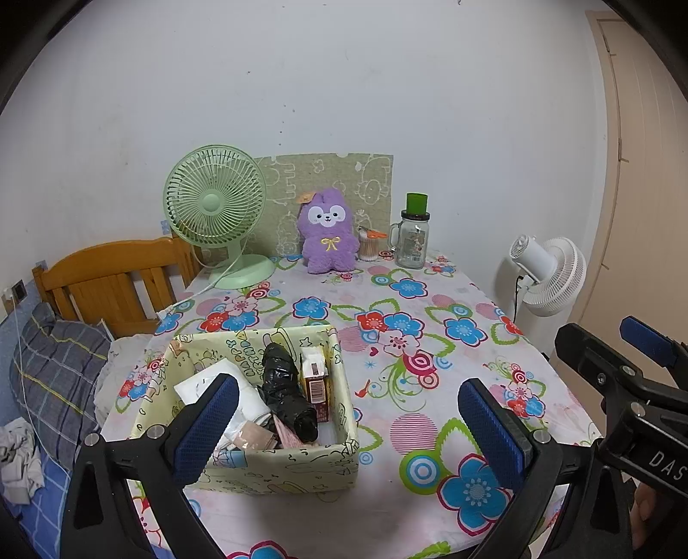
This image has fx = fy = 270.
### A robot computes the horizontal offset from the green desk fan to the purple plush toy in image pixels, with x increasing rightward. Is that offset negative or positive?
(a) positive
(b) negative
(a)

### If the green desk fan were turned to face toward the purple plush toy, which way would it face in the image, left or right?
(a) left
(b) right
(b)

